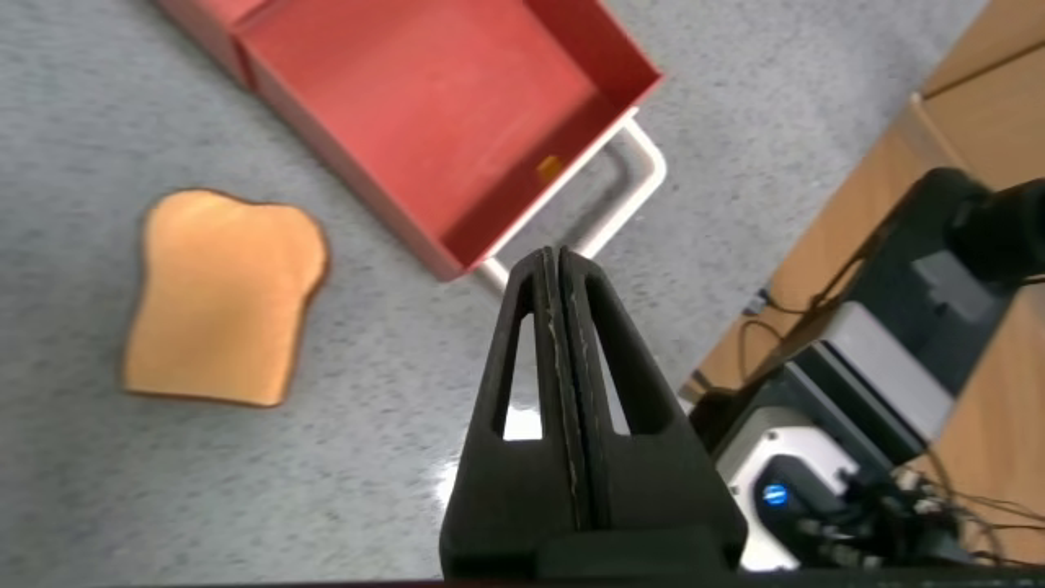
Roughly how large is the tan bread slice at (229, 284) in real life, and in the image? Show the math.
Physical span: about 11.0 cm
Edge pixels: (214, 398), (242, 200)
Span in the image = sqrt((242 - 214)^2 + (398 - 200)^2) = 200 px
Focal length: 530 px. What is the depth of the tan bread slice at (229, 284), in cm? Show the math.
Depth = focal length * physical span / span in the image = 530 * 11.0 / 200 = 29.1 cm
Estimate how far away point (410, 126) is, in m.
0.354
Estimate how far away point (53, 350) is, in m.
0.280
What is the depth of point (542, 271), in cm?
10.8
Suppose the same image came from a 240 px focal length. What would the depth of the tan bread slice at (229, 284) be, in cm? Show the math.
Depth = focal length * physical span / span in the image = 240 * 11.0 / 200 = 13.2 cm
